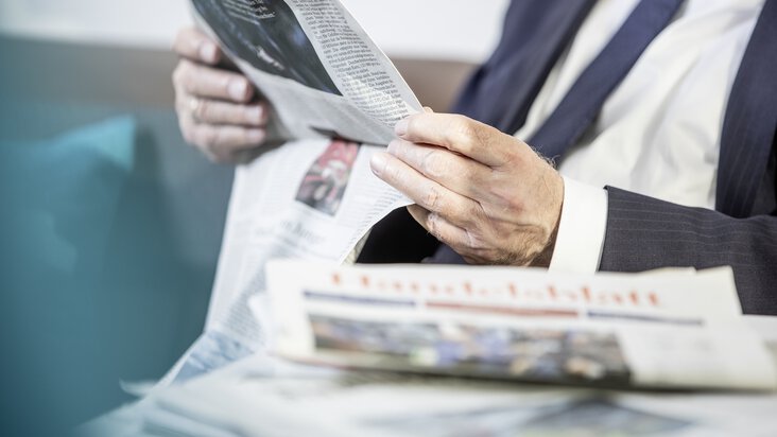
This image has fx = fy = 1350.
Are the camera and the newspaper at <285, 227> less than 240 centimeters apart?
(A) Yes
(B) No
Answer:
A
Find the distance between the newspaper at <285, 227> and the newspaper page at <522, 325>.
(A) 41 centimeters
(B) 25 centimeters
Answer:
A
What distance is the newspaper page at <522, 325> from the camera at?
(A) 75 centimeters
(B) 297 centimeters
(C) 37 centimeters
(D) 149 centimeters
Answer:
A
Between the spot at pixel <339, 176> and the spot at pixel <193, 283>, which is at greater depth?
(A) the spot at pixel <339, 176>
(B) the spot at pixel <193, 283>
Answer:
B
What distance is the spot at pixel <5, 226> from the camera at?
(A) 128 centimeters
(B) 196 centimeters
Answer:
A
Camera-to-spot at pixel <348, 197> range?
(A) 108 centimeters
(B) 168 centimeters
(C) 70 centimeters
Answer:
A
